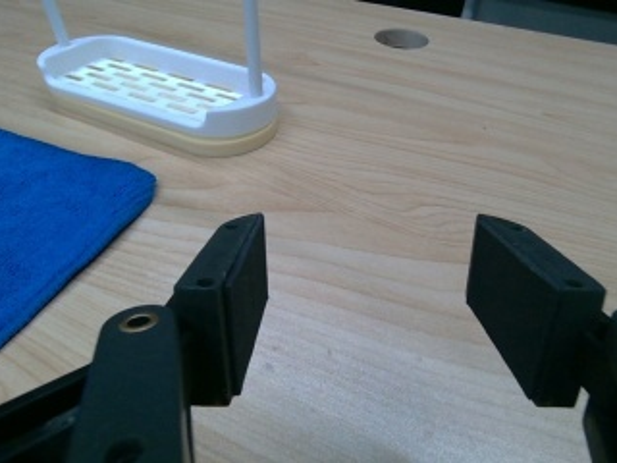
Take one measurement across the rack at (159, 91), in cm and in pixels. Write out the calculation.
Physical size ≈ 15.0 cm
Edge pixels: (43, 78), (272, 78)
Size in the image = 272 - 43 = 229 px
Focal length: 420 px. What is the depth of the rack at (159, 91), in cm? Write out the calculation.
Distance from the camera = focal length × physical size / size in the image = 420 × 15.0 / 229 = 27.5 cm
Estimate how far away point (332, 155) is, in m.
0.25
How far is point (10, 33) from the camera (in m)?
0.36
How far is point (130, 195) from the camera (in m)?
0.21
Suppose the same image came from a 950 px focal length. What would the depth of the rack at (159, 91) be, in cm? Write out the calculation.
Distance from the camera = focal length × physical size / size in the image = 950 × 15.0 / 229 = 62.2 cm
